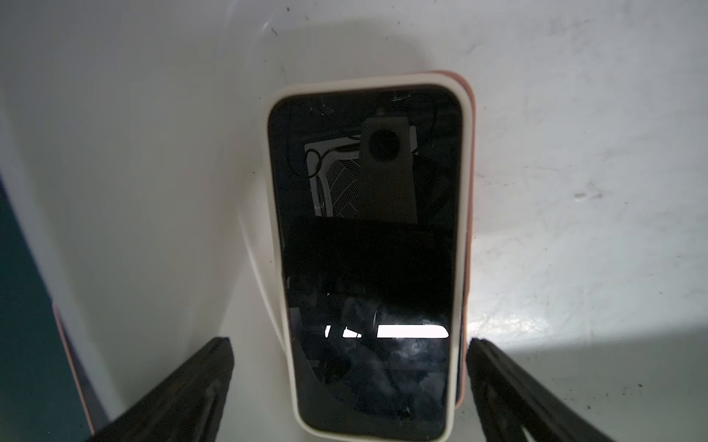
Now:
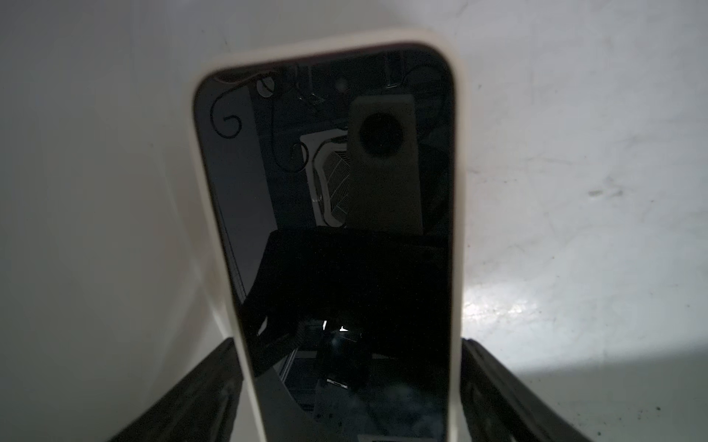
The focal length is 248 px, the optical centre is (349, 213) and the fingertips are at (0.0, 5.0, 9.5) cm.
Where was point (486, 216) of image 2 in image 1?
[490, 213]
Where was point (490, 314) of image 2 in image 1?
[493, 297]
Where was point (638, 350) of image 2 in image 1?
[620, 331]
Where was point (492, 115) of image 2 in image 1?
[494, 130]
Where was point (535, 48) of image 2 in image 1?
[528, 80]
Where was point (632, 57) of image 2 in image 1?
[605, 88]
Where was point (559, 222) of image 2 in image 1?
[551, 219]
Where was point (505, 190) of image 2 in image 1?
[505, 191]
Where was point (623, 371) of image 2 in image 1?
[608, 350]
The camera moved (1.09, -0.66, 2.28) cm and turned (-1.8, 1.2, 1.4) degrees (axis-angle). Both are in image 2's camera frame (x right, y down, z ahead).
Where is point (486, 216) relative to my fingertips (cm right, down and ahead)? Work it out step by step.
Same point in image 1: (490, 213)
Lens distortion: small
With the camera's turn undone = (490, 213) rotated by (1.8, -1.2, -1.4) degrees = (483, 202)
Parallax in y = 202 - 216 = -14 px
Pixels from centre = 202 - 213 = -11 px
Depth = (focal length × move down - pixels from centre × move ahead) / parallax = (248 × (-0.66) - (-11) × 2.28) / (-14) = (-163.68 - (-25.08)) / (-14) = -138.6 / (-14) = 9.9 cm
Right of the camera = (x - centre x) × depth / focal length = (486 - 349) × 9.9 / 248 = 5.5 cm
Down from the camera = (y - centre y) × depth / focal length = (216 - 213) × 9.9 / 248 = 0.1 cm
From the fingertips = (right, down, depth) - fingertips = (5.5, 0.1, 9.9) - (0.0, 5.0, 9.5) = (5.5, -4.9, 0.4) cm
Between the fingers? no
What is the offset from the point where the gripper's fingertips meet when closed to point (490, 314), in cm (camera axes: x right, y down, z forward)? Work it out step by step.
Same point in image 1: (493, 297)
Lens distortion: small
With the camera's turn undone = (493, 297) rotated by (1.8, -1.2, -1.4) degrees = (487, 284)
Parallax in y = 284 - 314 = -30 px
Pixels from centre = 284 - 213 = 71 px
Depth = (focal length × move down - pixels from centre × move ahead) / parallax = (248 × (-0.66) - 71 × 2.28) / (-30) = (-163.68 - 161.88) / (-30) = -325.56 / (-30) = 10.9 cm
Right of the camera ≈ 6.2 cm
Down from the camera ≈ 4.2 cm
From the fingertips = (right, down, depth) - fingertips = (6.2, 4.2, 10.9) - (0.0, 5.0, 9.5) = (6.2, -0.8, 1.4) cm
Between the fingers? no
